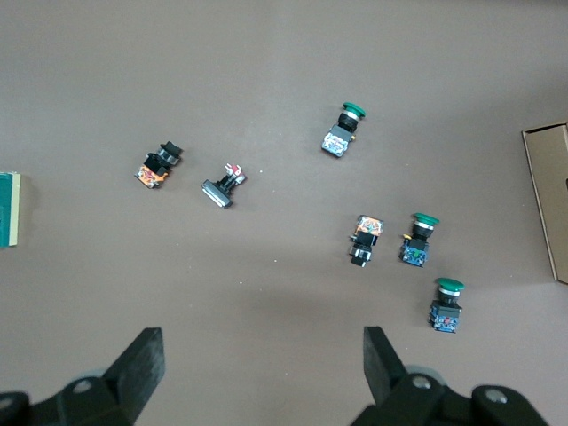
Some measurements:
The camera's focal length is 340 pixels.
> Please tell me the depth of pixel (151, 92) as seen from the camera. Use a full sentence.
The distance between the lens and pixel (151, 92) is 21.7 inches.
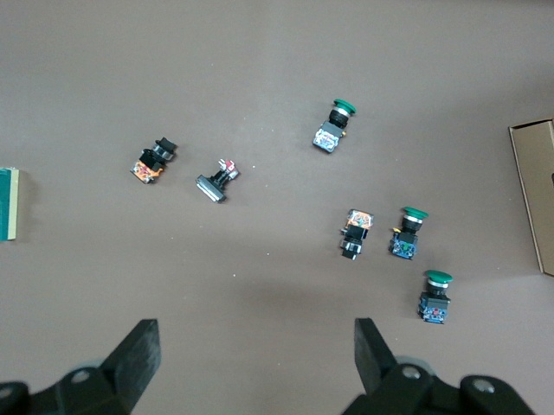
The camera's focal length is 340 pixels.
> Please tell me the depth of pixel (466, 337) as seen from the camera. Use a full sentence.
The distance between the lens and pixel (466, 337) is 21.7 inches.
